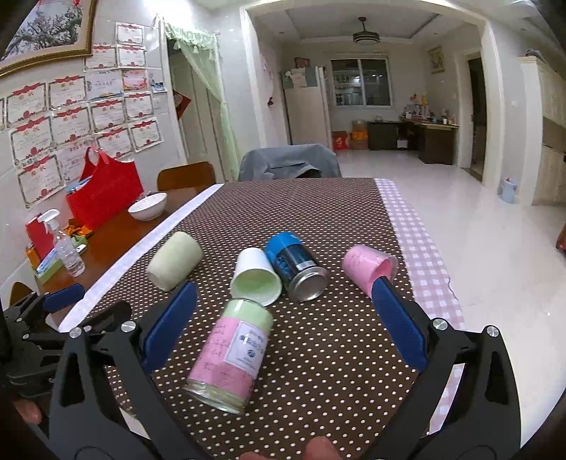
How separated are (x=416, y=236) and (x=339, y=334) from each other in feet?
1.010

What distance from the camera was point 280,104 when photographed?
3206 millimetres

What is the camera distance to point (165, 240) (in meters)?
0.559

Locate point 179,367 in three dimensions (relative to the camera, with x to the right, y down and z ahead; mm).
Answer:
(-149, 209, 235)

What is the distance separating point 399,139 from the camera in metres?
3.950

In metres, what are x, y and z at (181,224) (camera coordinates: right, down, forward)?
(-0.324, 0.010, 0.643)

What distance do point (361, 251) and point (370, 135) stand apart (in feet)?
14.890

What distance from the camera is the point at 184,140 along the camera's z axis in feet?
7.333

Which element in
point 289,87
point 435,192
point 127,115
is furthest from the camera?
point 289,87

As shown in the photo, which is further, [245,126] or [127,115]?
[245,126]

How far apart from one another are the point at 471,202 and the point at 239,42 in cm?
329.3

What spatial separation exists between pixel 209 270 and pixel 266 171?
790mm

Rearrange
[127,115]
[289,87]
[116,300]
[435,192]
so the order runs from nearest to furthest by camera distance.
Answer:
[116,300]
[127,115]
[435,192]
[289,87]

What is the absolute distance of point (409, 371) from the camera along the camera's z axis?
18.9cm

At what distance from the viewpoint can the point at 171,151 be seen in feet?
4.845

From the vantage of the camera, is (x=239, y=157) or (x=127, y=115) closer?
(x=127, y=115)

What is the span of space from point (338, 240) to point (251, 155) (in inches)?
33.27

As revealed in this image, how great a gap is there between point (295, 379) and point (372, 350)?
10.6cm

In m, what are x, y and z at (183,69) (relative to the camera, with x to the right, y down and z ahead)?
(-1.159, -1.749, 1.871)

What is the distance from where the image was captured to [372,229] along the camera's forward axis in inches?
19.10

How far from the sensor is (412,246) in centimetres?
40.9

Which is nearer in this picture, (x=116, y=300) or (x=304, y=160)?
(x=116, y=300)

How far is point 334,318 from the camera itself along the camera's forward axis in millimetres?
292
